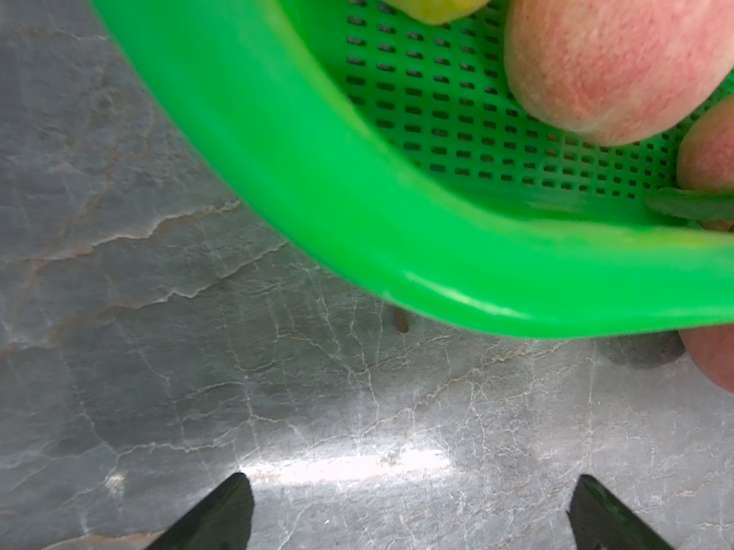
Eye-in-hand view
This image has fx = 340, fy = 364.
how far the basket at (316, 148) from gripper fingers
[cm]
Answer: The fingertips are 8.9 centimeters from the basket at (316, 148).
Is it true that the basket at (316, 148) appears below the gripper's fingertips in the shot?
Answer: No.
